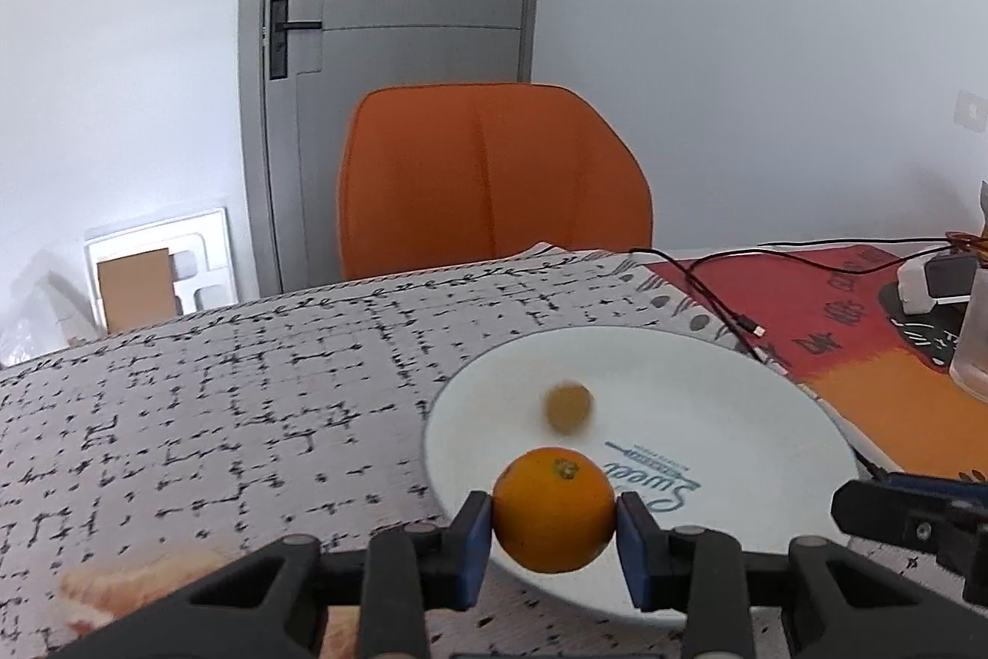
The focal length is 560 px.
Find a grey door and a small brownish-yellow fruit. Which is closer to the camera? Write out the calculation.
Grey door: at (399, 61), depth ≈ 135.1 cm
Small brownish-yellow fruit: at (567, 407), depth ≈ 29.2 cm
Comparison: 29.2 < 135.1
Closer to the camera: small brownish-yellow fruit
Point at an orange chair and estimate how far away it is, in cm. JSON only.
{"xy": [488, 181], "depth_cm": 74.7}
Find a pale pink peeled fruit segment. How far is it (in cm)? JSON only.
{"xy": [137, 585], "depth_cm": 16.5}
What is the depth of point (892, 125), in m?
0.66
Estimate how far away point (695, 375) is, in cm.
31.7
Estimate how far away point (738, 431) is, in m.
0.29
